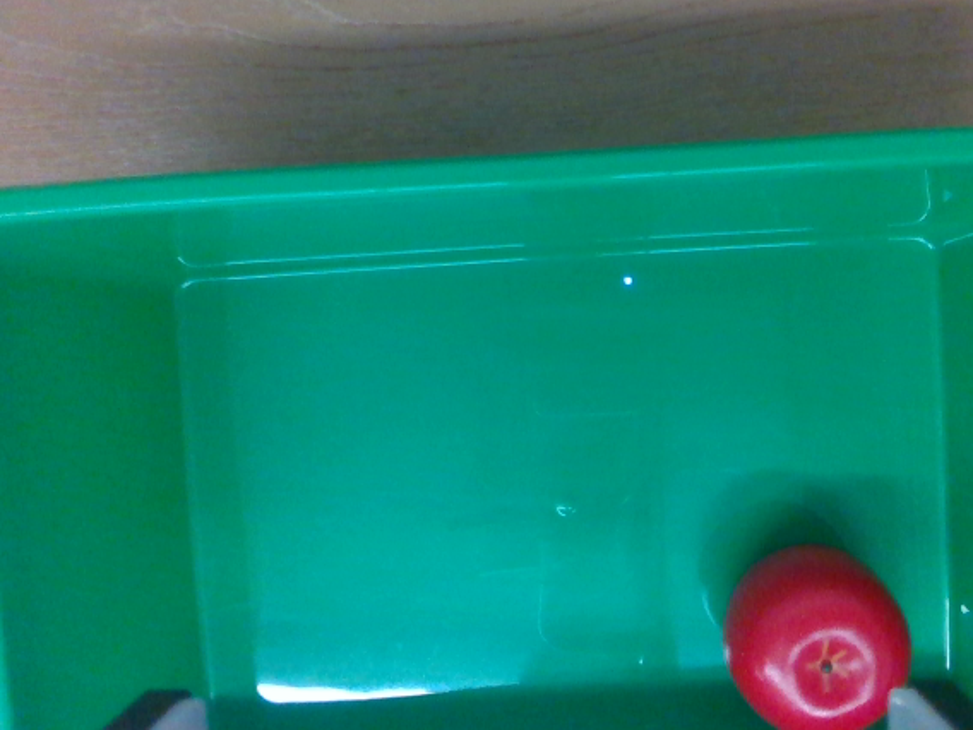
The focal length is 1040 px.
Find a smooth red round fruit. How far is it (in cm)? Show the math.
Pixel: (816, 634)
Opposite edges: (725, 638), (908, 638)
Size in pixels = 908 - 725 = 183 px
Real size ≈ 7.2 cm
Depth = focal length * real size / size in pixels = 1040 * 7.2 / 183 = 40.9 cm
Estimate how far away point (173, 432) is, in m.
0.467
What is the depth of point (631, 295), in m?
0.470
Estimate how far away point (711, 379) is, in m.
0.473
